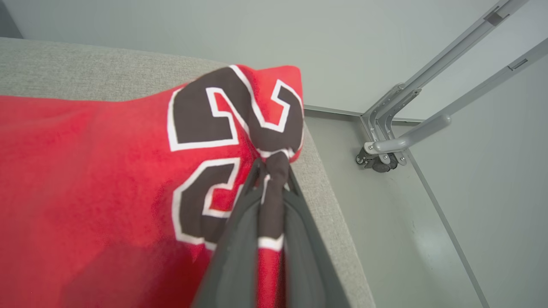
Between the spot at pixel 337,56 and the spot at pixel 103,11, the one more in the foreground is the spot at pixel 103,11.
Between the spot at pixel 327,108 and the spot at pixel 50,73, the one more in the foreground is the spot at pixel 50,73.
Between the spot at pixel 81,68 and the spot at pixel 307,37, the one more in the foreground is the spot at pixel 81,68.
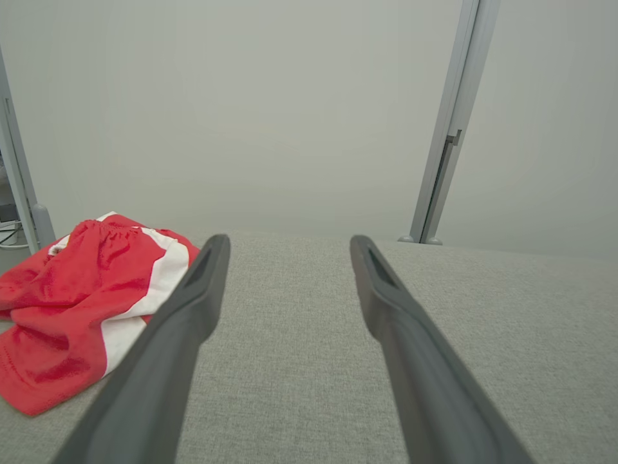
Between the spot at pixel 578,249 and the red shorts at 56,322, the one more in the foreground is the red shorts at 56,322.
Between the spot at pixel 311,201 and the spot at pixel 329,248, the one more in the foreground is the spot at pixel 329,248.
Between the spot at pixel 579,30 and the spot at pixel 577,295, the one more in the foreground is the spot at pixel 577,295.
